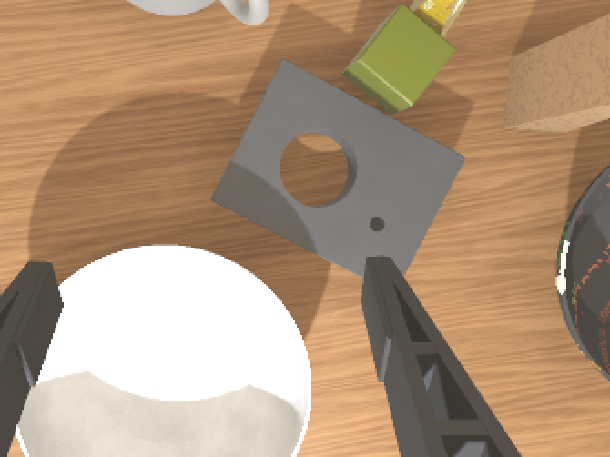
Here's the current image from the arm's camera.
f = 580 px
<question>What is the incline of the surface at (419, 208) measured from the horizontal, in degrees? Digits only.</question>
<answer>0</answer>
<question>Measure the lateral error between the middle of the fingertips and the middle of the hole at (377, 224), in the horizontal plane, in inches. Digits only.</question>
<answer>3.9</answer>
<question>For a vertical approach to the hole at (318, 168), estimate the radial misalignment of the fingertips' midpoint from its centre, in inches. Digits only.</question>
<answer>2.8</answer>
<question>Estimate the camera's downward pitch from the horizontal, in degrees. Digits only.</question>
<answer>80</answer>
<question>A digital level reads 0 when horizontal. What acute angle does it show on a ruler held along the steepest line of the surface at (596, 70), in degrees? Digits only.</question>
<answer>90</answer>
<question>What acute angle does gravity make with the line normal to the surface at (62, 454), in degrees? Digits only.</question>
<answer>69</answer>
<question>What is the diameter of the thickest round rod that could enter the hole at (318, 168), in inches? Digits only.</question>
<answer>1.8</answer>
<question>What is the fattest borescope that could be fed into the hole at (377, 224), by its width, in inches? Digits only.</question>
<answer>0.4</answer>
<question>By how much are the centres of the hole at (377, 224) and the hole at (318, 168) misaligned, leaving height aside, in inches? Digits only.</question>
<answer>1.9</answer>
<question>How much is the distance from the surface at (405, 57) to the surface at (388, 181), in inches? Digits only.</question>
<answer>2.8</answer>
